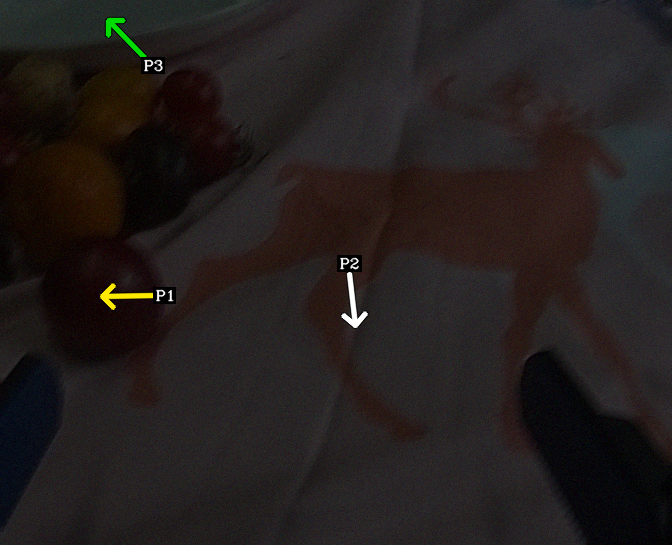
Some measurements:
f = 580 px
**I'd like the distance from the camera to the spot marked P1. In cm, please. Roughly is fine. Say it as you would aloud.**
Sixteen centimetres.

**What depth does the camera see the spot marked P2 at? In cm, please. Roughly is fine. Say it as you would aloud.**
Nineteen centimetres.

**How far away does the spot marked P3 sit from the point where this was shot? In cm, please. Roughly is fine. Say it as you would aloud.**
Thirty-six centimetres.

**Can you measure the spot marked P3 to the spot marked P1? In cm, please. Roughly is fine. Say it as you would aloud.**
Twenty-eight centimetres.

